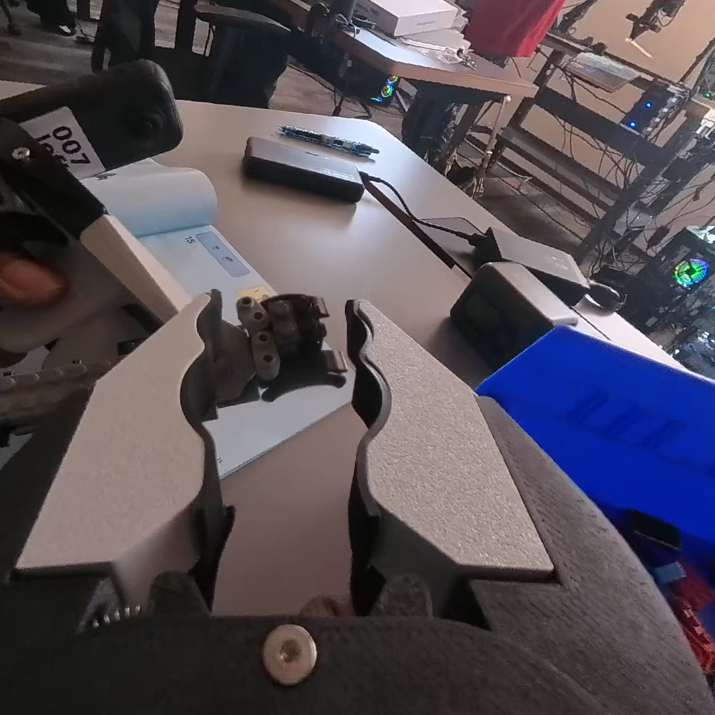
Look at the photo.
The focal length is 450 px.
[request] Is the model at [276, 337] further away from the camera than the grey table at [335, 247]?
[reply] No.
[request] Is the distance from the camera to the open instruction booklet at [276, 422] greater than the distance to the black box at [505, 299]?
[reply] No.
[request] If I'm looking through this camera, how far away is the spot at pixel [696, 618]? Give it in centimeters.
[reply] 29.2 centimeters.
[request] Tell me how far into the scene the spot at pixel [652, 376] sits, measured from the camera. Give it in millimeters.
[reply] 266 millimeters.
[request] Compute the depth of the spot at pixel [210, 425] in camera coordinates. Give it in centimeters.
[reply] 24.1 centimeters.
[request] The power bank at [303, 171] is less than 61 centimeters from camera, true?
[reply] Yes.
